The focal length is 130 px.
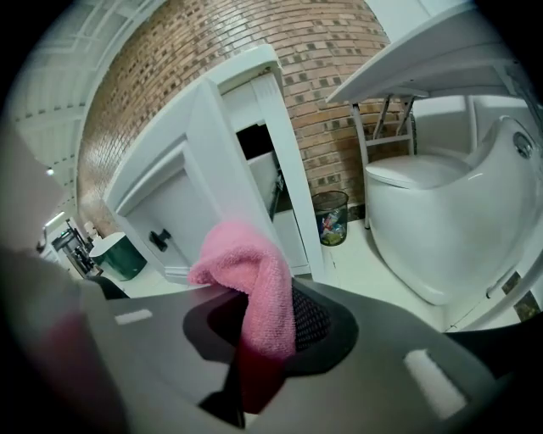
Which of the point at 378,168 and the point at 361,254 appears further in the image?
the point at 361,254

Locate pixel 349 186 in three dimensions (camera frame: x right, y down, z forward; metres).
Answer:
(0.488, -0.189, 0.742)

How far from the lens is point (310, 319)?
6.9 cm

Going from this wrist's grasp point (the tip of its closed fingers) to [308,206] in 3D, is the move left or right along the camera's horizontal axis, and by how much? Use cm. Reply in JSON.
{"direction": "right", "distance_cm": 9.7}

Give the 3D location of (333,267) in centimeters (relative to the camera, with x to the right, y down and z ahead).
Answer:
(31.1, 27.1, 60.3)

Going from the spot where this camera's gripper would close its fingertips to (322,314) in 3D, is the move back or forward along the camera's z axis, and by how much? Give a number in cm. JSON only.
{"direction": "back", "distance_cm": 4.7}

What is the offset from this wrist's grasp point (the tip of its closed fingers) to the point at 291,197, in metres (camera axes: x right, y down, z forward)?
(0.052, -0.099, 0.206)

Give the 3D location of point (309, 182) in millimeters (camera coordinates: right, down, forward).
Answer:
(225, -205, 769)

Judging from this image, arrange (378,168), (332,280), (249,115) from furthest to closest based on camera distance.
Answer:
(332,280)
(378,168)
(249,115)

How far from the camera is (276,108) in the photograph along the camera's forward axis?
0.217 meters

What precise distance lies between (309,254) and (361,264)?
0.380 metres

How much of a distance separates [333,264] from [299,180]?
537mm

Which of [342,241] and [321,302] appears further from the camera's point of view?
[342,241]

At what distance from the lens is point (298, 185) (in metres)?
0.295

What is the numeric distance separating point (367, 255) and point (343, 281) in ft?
0.683

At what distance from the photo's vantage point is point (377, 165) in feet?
1.338

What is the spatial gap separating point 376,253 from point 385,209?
1.069 ft

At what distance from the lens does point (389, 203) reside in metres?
0.340

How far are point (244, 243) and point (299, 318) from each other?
2.73 inches

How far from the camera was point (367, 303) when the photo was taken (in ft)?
0.172

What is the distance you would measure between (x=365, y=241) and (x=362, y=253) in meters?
0.096

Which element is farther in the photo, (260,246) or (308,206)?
(308,206)

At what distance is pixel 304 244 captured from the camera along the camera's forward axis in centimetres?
38.5

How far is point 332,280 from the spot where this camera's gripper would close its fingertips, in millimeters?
585

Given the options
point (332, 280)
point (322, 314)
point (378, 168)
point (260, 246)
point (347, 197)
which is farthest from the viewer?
point (347, 197)

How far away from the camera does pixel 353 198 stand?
777 millimetres

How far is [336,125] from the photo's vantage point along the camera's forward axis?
58.1 centimetres
